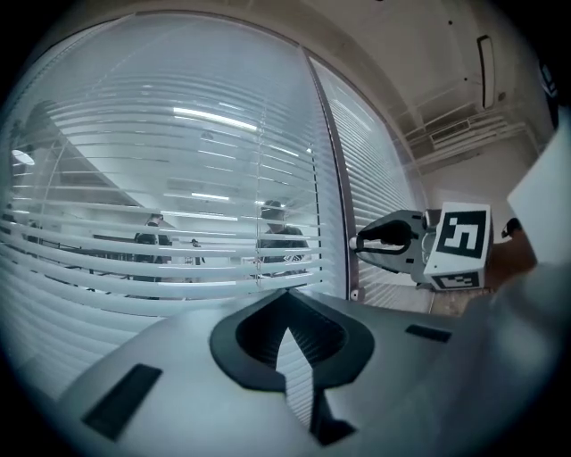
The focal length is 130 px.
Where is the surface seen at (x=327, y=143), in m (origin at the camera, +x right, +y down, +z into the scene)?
(0.095, -0.194, 0.274)

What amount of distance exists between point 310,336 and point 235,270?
0.11 metres

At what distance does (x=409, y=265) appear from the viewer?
0.14m

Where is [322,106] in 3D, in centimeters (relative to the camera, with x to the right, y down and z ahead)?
(10.3, -34.7, 30.3)

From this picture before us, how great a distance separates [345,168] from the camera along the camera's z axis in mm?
277

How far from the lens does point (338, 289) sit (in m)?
0.22

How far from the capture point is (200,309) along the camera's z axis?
117mm

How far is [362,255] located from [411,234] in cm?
8.4

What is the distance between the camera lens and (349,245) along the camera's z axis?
23.4 cm

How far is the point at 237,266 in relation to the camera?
0.15 metres

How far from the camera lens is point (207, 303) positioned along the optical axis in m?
0.12

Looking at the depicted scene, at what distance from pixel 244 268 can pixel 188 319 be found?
0.09 meters

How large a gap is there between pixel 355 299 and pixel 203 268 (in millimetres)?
247

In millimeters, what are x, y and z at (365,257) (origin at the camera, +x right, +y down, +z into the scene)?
(129, 50, 200)

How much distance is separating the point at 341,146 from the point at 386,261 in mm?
279

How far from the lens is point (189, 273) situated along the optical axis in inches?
4.75

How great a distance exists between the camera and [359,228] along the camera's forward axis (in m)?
0.29
